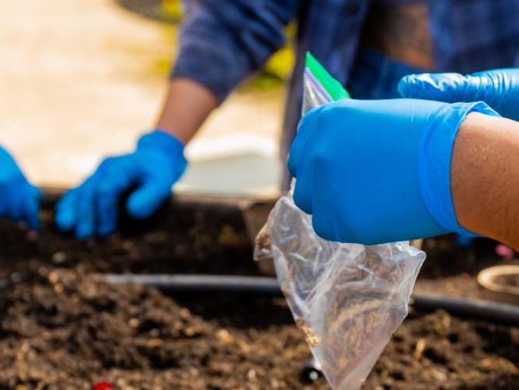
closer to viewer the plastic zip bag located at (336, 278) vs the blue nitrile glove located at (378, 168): The blue nitrile glove
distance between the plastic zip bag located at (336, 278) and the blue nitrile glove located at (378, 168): 13.8 cm
